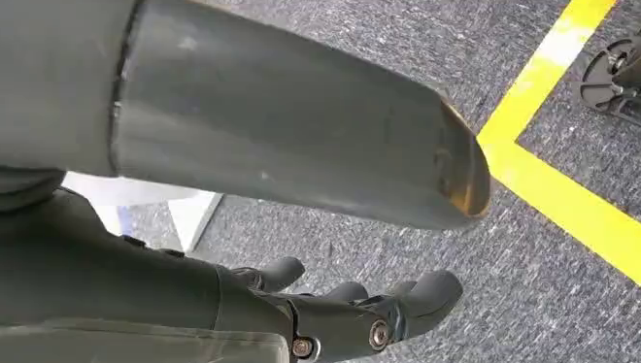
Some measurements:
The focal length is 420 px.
Give me the range from the camera to the surface at [522, 209].
(A) 14.4 cm
(B) 30.0 cm
(C) 129.9 cm
(D) 62.5 cm
Answer:
(D)
Give me the range from the camera to the surface at [625, 296].
(A) 228.4 cm
(B) 23.9 cm
(C) 50.8 cm
(D) 107.7 cm
Answer:
(C)
Give me the range from the camera to the surface at [454, 10].
(A) 145.7 cm
(B) 81.1 cm
(C) 45.1 cm
(D) 261.9 cm
Answer:
(B)
Give me the range from the camera to the surface at [355, 18].
(A) 319.9 cm
(B) 102.3 cm
(C) 565.6 cm
(D) 180.9 cm
Answer:
(B)
Give me the range from the camera to the surface at [526, 195].
(A) 31.3 cm
(B) 62.4 cm
Answer:
(B)
Give me the range from the camera to the surface at [240, 2].
(A) 306.7 cm
(B) 148.4 cm
Answer:
(B)
Distance of the surface at [228, 202] from the lens?
(A) 38.7 cm
(B) 121.0 cm
(C) 213.9 cm
(D) 68.4 cm
Answer:
(B)
The surface at [228, 202] is how far from the surface at [355, 18]?
(A) 34.3 cm
(B) 106.3 cm
(C) 60.4 cm
Answer:
(C)
